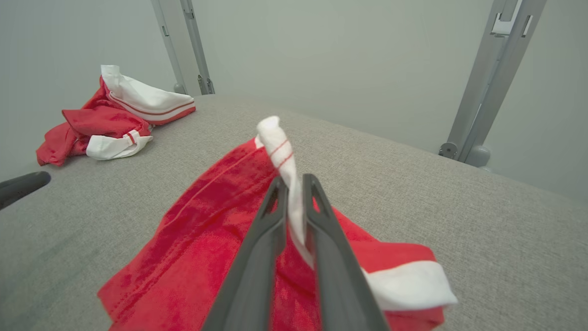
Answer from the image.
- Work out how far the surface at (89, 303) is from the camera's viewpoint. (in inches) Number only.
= 7.0
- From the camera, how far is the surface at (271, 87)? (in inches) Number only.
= 32.1
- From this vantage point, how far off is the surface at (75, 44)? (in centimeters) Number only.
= 66.0
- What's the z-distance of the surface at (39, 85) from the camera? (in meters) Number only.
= 0.628
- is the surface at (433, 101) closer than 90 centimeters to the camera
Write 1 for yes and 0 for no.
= 1
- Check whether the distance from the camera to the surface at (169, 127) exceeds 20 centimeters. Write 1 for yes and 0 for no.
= 1
